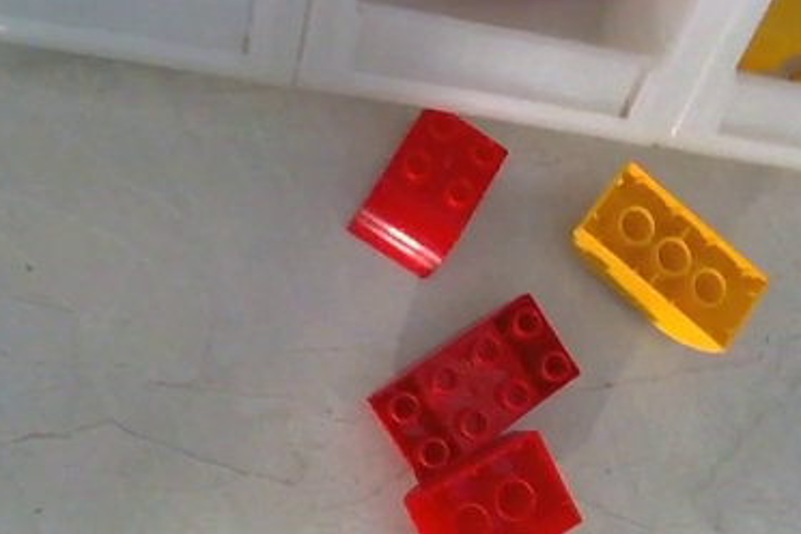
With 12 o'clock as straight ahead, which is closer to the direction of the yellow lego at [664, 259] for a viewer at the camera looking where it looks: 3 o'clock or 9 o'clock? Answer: 3 o'clock
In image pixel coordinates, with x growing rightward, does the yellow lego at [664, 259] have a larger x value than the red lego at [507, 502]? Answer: yes
